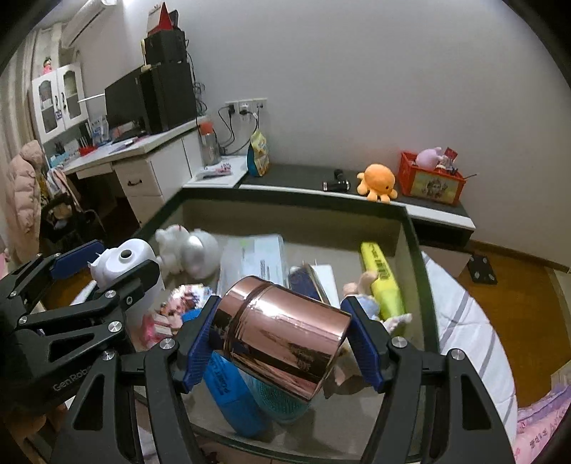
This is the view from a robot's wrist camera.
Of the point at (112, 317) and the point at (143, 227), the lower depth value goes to the point at (112, 317).
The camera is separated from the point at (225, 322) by 8 cm.
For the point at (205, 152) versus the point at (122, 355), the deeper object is the point at (205, 152).
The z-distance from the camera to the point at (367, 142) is 98 cm.
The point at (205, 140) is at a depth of 105 cm.
